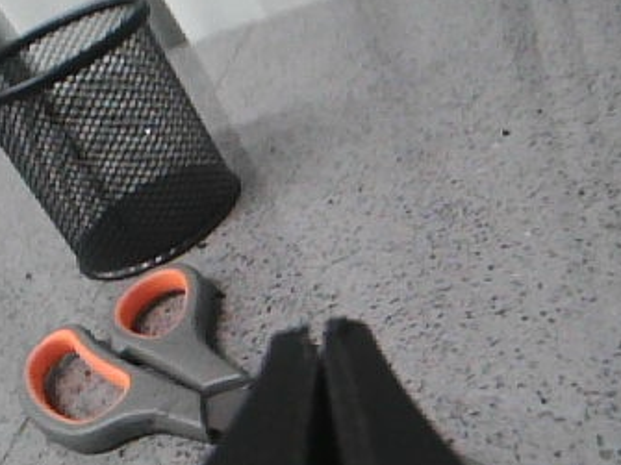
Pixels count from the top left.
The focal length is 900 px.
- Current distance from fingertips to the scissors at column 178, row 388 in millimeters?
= 186
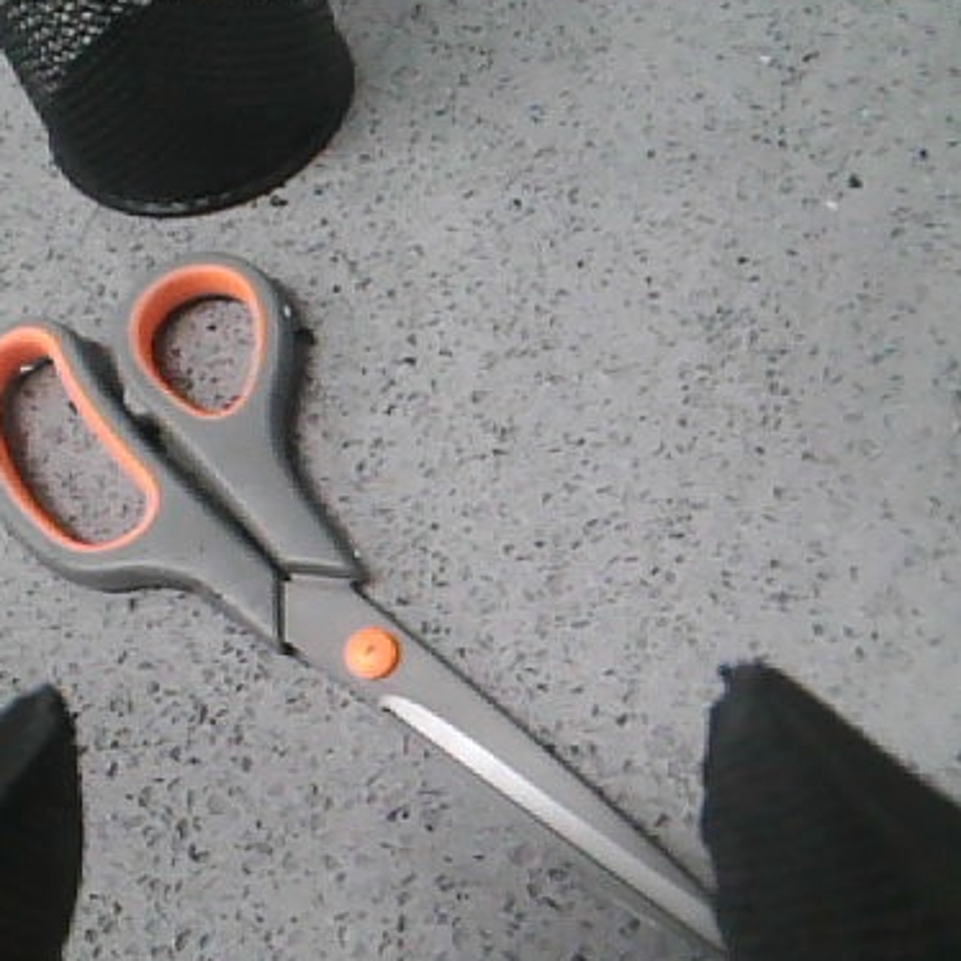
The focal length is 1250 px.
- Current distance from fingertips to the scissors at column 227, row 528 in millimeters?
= 144
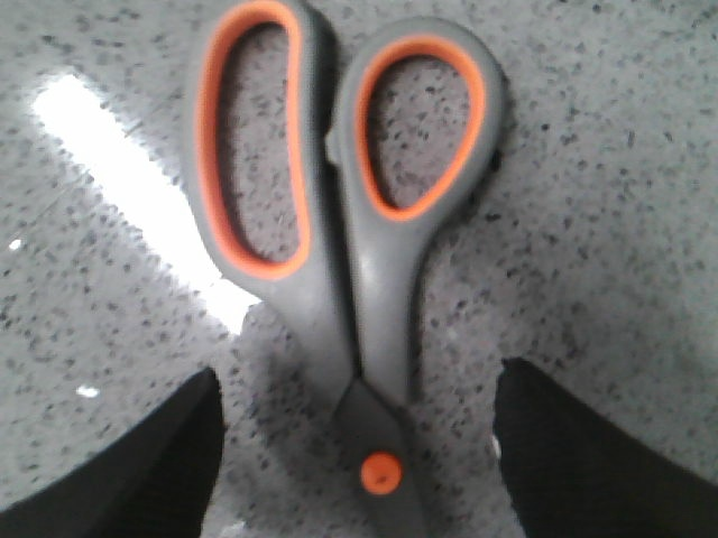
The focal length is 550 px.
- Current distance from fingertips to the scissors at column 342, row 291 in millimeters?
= 30
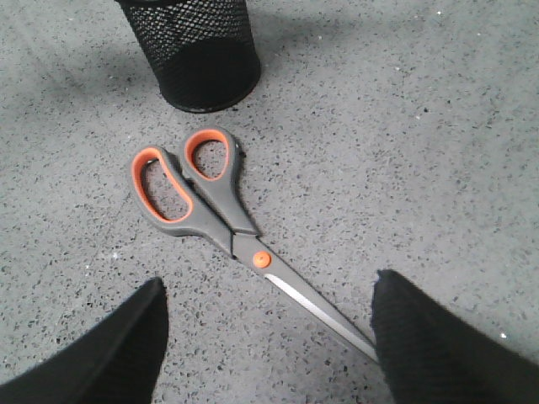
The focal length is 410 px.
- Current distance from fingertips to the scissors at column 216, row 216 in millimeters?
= 143
